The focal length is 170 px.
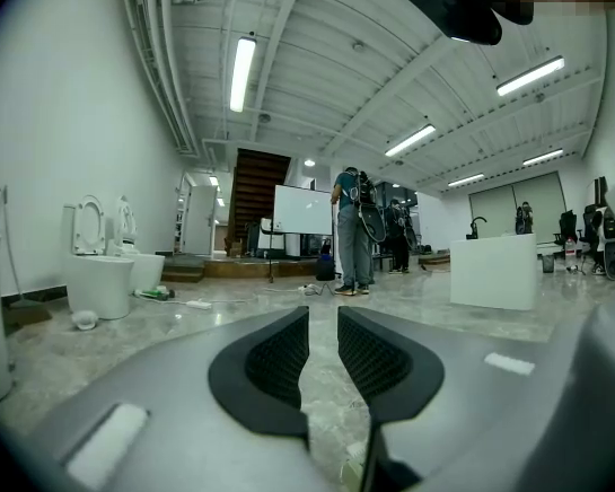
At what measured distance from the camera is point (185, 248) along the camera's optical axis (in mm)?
4135

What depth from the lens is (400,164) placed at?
10.703 feet

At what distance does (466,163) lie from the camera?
3.163 meters

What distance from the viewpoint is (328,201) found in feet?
10.673

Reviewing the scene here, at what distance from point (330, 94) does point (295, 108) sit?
0.645m

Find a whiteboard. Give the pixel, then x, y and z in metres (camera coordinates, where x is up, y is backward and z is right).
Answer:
(301, 209), at (0.667, -3.042, -0.108)

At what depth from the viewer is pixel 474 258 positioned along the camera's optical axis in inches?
40.04

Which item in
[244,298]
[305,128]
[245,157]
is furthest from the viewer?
[245,157]

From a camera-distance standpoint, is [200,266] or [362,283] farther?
[200,266]

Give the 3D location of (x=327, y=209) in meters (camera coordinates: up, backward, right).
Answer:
(0.718, -3.242, 0.393)

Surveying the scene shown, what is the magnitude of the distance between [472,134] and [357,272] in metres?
3.820

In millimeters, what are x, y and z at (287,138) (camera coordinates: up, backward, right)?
(2235, -3134, -463)

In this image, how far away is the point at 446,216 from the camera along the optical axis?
4.897 meters

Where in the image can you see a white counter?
[493,272]

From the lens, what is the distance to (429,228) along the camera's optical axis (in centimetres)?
547.2

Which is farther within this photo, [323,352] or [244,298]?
[244,298]

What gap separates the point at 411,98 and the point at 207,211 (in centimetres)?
519.3

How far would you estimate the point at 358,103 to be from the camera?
2.078m

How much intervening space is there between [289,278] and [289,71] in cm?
325.4
